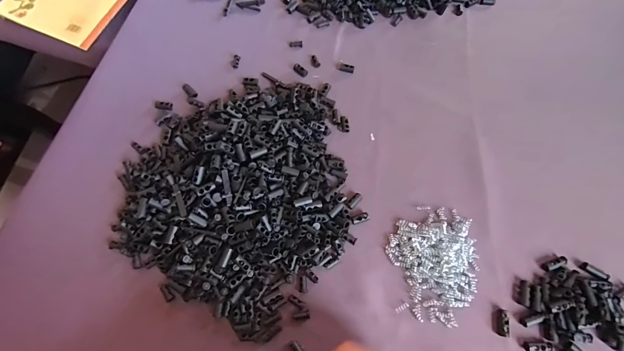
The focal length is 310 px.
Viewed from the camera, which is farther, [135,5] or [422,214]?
[135,5]

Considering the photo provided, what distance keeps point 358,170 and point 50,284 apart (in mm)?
333

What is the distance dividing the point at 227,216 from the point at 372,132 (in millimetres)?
193

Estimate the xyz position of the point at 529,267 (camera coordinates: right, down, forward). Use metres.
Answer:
(0.228, 0.096, 0.326)

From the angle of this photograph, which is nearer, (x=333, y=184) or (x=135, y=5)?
(x=333, y=184)

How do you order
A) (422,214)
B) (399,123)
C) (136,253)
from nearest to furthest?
(136,253) → (422,214) → (399,123)

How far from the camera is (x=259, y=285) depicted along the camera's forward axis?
0.297 meters

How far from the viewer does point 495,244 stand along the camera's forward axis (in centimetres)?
33.0

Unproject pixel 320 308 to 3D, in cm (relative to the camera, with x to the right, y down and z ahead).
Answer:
(0.8, 12.7, 29.7)

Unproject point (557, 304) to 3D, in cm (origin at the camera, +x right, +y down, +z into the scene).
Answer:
(23.7, 12.5, 30.0)

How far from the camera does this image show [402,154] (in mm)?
358

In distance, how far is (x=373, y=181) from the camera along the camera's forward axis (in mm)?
346

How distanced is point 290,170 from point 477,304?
0.739ft

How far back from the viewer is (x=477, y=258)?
319mm

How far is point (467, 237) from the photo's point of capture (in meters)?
0.323

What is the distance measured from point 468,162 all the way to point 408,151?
70 mm

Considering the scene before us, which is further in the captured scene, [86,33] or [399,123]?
[86,33]

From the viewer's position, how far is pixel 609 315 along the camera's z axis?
300mm

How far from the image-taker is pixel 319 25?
16.55 inches

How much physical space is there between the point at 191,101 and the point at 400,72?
26.1cm

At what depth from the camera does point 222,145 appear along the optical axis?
30.4 centimetres

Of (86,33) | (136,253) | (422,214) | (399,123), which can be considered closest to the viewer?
(136,253)

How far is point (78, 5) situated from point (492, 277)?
610mm
